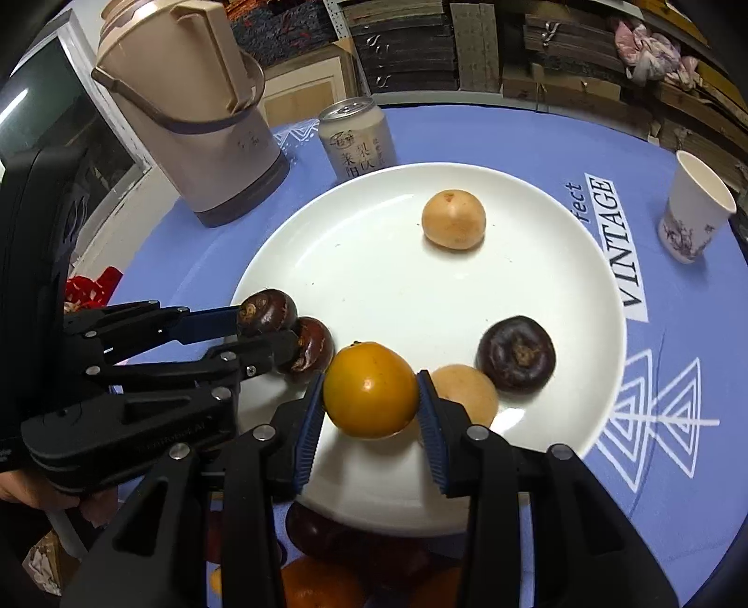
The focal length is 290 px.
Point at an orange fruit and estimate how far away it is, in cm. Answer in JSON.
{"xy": [370, 388], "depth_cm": 9.5}
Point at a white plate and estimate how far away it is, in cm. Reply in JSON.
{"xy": [374, 281], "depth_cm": 20.7}
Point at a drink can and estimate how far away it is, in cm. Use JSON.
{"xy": [358, 138], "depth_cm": 21.6}
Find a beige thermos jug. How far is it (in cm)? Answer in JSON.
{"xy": [197, 117], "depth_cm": 21.5}
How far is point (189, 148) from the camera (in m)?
0.239
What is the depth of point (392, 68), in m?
0.868
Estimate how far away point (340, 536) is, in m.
0.106
